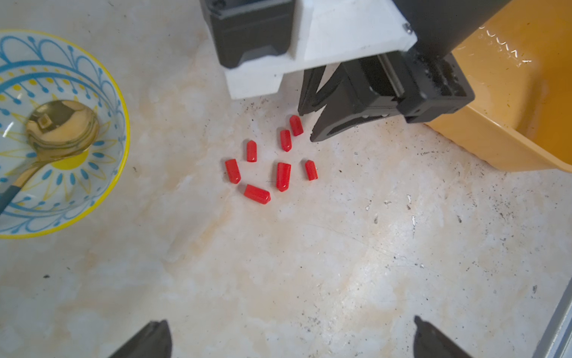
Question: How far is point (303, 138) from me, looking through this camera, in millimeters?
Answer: Looks like 242 millimeters.

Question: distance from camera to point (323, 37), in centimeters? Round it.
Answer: About 10 centimeters from the camera.

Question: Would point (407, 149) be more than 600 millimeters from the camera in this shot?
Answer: No.

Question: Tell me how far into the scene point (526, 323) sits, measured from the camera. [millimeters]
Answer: Estimated at 273 millimeters.

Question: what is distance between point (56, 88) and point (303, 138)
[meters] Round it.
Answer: About 0.20 meters apart.

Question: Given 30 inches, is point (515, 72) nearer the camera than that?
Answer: Yes.

